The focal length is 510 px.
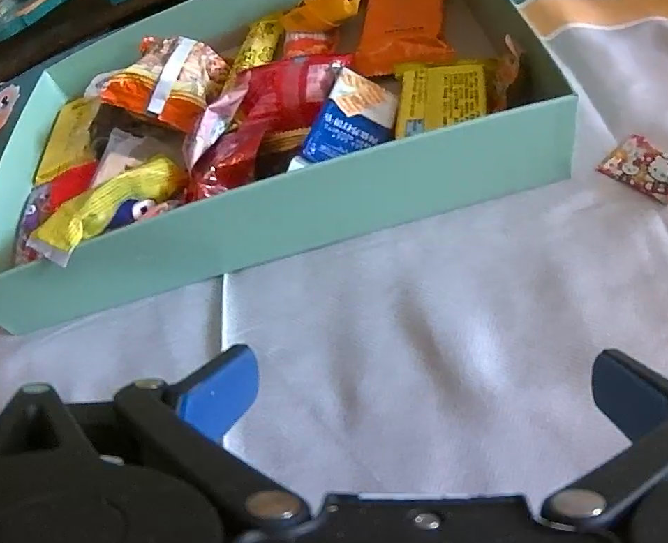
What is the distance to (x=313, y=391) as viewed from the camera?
9.53 inches

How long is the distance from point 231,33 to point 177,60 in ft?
0.332

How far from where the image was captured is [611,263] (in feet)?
0.742

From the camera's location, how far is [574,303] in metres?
0.223

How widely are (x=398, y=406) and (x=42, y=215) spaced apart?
0.974 feet

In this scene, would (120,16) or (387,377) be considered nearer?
(387,377)

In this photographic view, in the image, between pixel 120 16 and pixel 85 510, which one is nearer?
pixel 85 510

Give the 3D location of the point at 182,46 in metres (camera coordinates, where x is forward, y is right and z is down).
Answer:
(0.340, -0.115, -0.158)

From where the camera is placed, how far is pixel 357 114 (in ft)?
0.935

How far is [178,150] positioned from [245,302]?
13.4 cm

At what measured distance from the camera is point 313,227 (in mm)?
266

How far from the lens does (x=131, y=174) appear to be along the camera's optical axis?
29.7 centimetres

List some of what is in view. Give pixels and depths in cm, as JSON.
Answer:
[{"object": "mint-green box", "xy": [279, 226], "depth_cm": 26.3}]

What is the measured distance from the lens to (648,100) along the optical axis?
0.265 meters

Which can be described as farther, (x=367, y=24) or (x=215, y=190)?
(x=367, y=24)

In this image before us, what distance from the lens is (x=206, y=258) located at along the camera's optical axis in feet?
0.910

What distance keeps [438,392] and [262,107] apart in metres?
0.200

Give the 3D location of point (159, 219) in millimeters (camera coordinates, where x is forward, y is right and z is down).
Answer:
(247, -87, -24)
